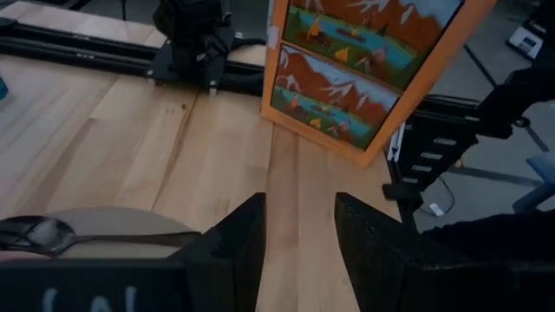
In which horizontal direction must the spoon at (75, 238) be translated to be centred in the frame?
Right
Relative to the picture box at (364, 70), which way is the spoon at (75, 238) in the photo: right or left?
Left
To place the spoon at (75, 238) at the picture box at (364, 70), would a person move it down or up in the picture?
Up
